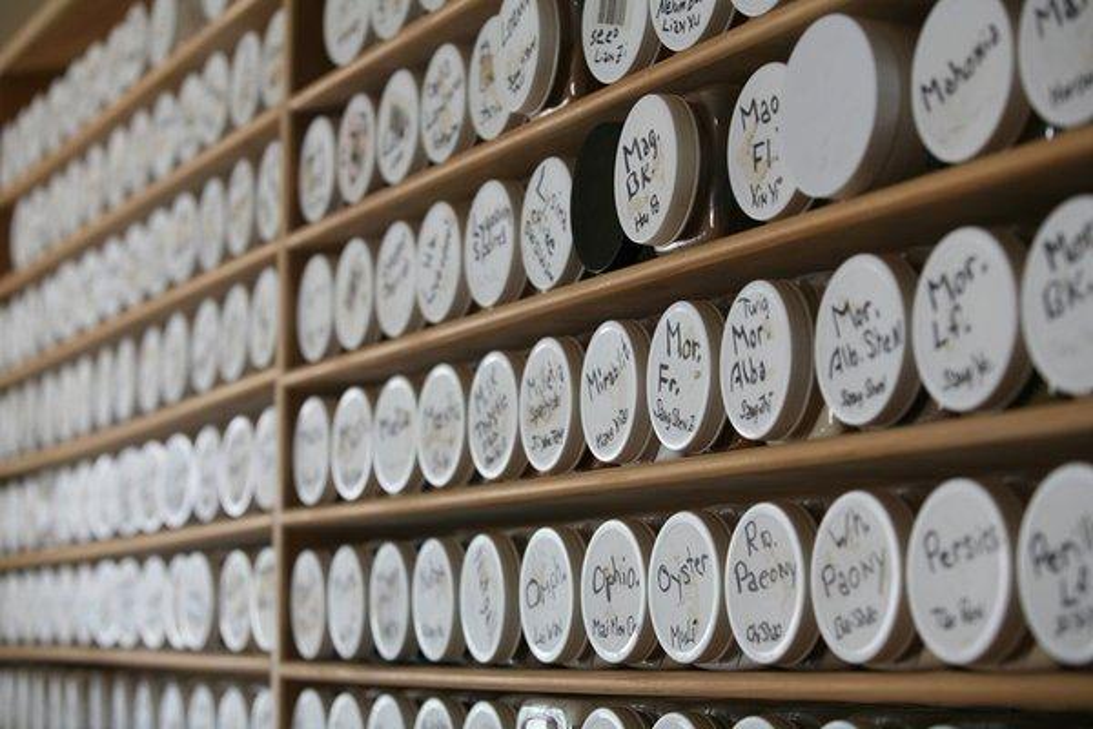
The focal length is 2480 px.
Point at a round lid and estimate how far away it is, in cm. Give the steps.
Pixel: (970, 321)
Edges: (968, 410), (971, 228)
Size in pixels = √((971 - 968)² + (410 - 228)²) = 182 px
Physical size ≈ 8.9 cm
Depth = focal length × physical size / size in pixels = 2480 × 8.9 / 182 = 121.3 cm
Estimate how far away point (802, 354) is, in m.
1.33
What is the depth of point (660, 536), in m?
1.43
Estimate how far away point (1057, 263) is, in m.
1.16
